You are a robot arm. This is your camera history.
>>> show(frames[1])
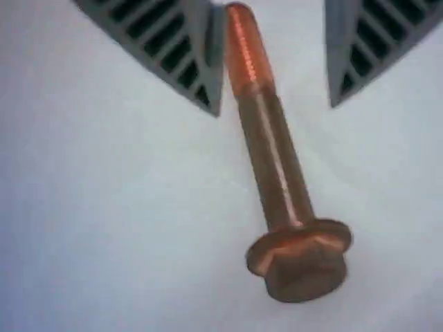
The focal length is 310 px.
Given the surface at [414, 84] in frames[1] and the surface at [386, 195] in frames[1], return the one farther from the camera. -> the surface at [386, 195] in frames[1]
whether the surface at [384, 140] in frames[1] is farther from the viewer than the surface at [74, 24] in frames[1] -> yep
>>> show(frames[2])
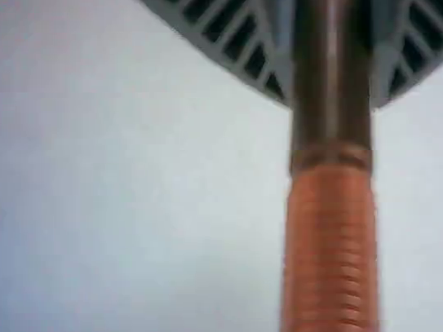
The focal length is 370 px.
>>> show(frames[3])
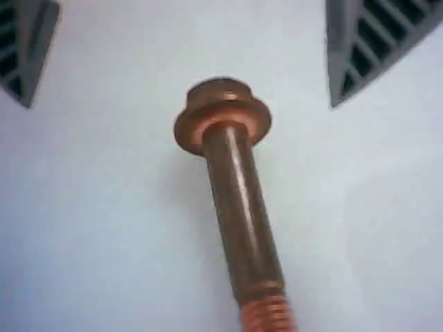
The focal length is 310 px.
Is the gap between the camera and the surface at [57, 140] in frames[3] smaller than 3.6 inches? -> nope
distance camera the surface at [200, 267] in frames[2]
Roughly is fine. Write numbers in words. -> eight inches
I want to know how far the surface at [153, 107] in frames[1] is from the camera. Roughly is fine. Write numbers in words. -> six inches
